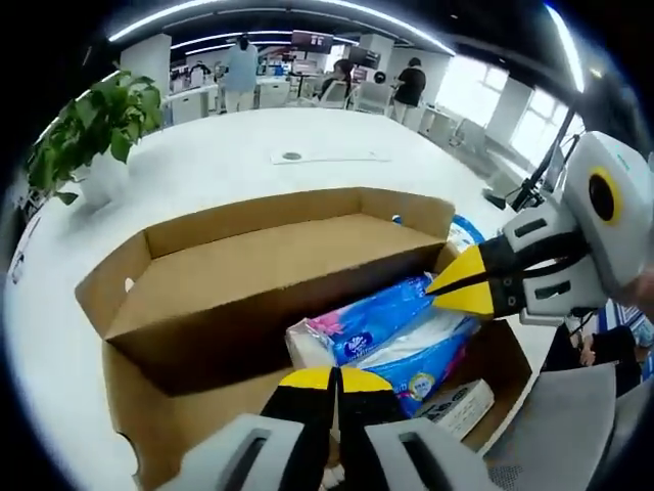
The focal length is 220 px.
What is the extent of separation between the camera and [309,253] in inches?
6.67

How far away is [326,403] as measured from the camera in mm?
69

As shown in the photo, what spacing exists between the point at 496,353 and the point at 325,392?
16.6 centimetres

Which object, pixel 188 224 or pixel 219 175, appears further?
pixel 219 175

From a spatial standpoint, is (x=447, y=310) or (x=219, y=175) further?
(x=219, y=175)

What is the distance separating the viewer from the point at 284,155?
41.6 cm

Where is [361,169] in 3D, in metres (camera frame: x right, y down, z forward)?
(0.052, -0.212, 0.432)

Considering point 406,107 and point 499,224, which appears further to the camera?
point 406,107

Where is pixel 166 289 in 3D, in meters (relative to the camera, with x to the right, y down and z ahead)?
(-0.128, 0.017, 0.123)

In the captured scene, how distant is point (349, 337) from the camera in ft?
0.438

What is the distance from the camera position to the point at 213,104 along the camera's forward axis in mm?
1968

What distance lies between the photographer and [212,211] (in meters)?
0.213

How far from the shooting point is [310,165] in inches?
15.86

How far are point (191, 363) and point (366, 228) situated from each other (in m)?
0.211

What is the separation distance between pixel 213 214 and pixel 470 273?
25.6 centimetres

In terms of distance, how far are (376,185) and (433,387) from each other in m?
0.369

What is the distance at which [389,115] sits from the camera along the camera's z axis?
8.432 ft
